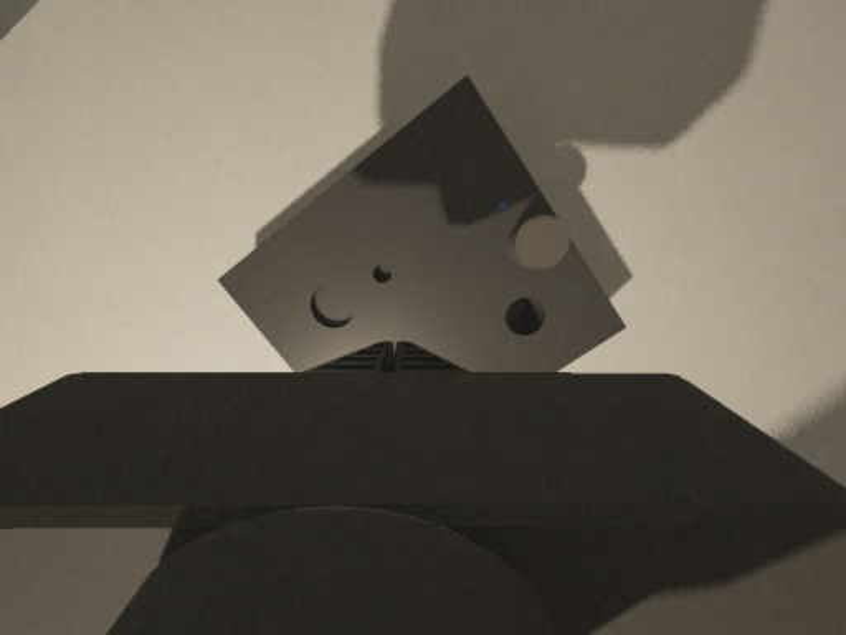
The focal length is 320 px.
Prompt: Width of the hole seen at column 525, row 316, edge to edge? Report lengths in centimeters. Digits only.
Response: 2.5

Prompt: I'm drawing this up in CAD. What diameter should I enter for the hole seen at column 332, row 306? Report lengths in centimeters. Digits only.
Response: 3.0

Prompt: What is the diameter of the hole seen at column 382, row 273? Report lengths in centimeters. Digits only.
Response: 1.2

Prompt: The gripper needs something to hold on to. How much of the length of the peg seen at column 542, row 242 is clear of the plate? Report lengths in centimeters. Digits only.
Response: 2.0

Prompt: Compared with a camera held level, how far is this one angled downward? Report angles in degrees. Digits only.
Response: 79

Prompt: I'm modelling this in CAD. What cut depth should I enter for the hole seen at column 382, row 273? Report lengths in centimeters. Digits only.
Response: 0.9

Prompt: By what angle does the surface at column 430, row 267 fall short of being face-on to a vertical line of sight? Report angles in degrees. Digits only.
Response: 0

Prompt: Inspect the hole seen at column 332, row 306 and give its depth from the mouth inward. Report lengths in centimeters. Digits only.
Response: 0.6

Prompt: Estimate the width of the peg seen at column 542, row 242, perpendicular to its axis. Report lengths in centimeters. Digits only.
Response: 3.0

